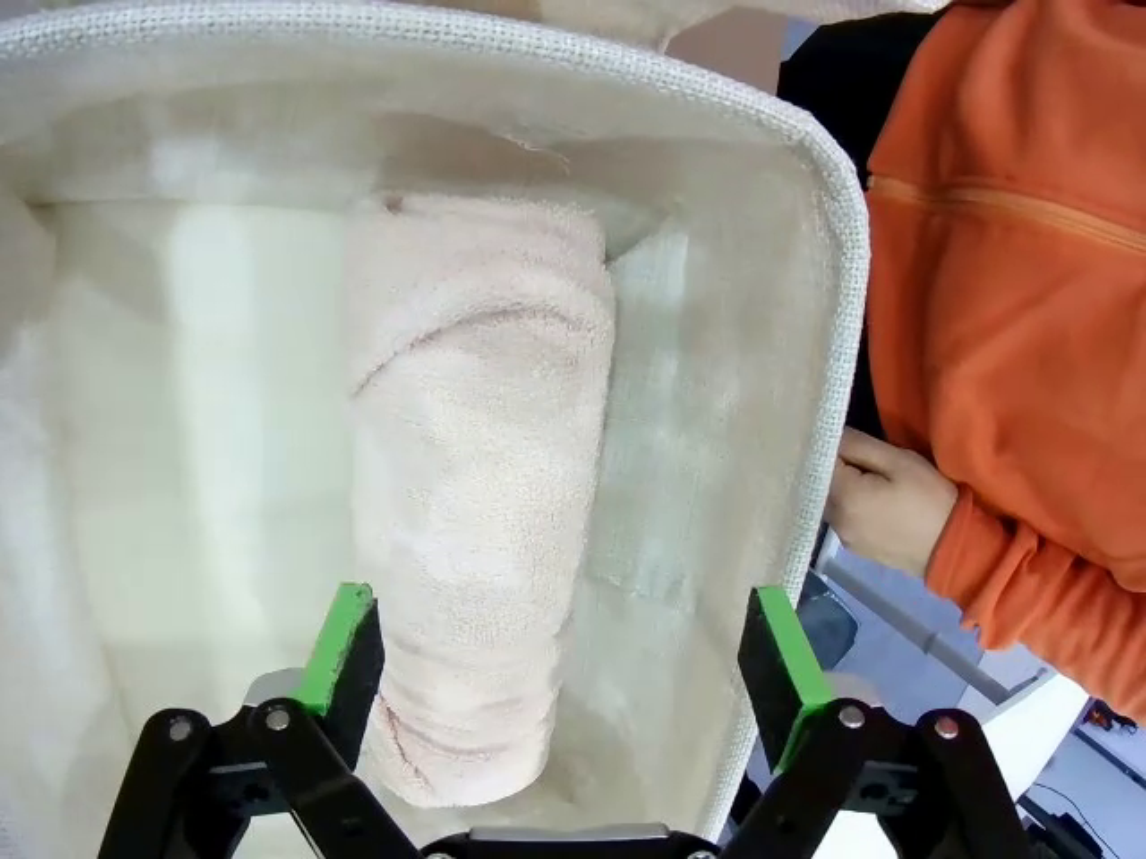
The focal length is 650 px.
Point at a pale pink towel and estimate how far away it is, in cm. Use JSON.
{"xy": [477, 485], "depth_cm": 15.9}
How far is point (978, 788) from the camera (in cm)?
7.3
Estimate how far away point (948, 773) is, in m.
0.077
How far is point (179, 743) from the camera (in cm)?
8.0
